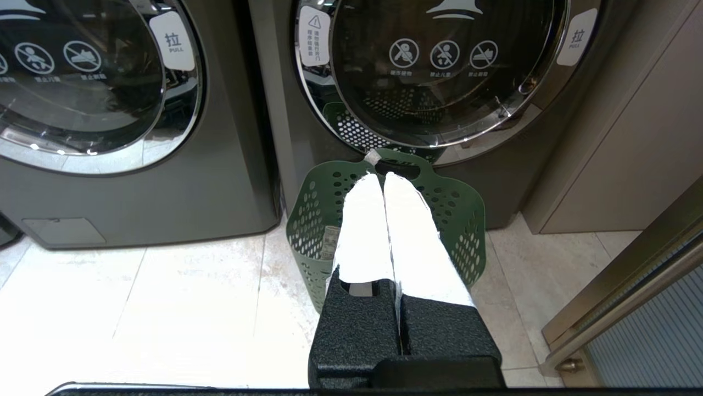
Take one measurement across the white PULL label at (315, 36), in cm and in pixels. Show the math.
Physical span ≈ 5.0 cm
Opposite edges: (298, 36), (327, 36)
Apparent span = 327 - 298 = 29 px
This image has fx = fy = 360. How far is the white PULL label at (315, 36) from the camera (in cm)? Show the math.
Depth = focal length * physical span / apparent span = 360 * 5.0 / 29 = 62.1 cm
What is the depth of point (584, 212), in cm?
100.1
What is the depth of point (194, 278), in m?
0.95
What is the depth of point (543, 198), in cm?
99.7
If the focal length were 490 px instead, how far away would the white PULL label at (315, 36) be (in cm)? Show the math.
Depth = focal length * physical span / apparent span = 490 * 5.0 / 29 = 84.5 cm
